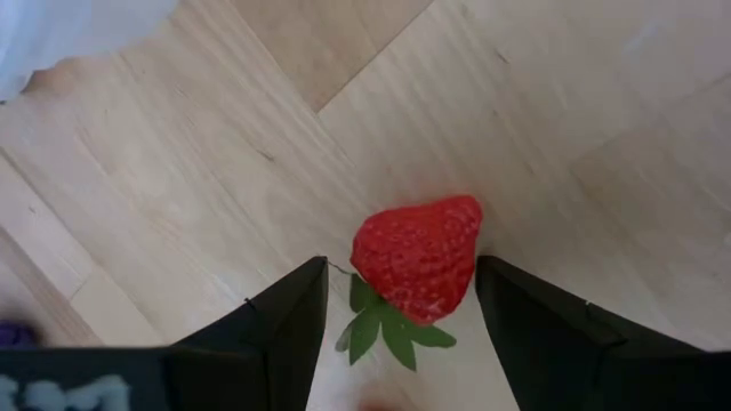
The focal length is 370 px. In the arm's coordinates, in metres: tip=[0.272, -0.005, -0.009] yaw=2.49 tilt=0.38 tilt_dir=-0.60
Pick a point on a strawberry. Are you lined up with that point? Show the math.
Strawberry: at (416, 257)
Spot straight below the gripper: (401, 271)
Error right in the image ≈ 0.008 m
Error up in the image ≈ 0.015 m
Image right, in the arm's axes = (cos(yaw), sin(yaw)) = (cos(2.49), sin(2.49)) = (-0.795, 0.606)
Image up, in the arm's axes = (-sin(yaw), cos(yaw)) = (-0.606, -0.795)
Move = error right × image right + error up × image up = 0.008 × (-0.795, 0.606) + 0.015 × (-0.606, -0.795) = (-0.015, -0.007) m
Target = tip + move = (0.272, -0.005) + (-0.015, -0.007) = (0.257, -0.012) m
Distance to move = √((-0.015)² + (-0.007)²) = 0.017 m
Lined up (within 0.02 m)? 0.017 < 0.02, so yes
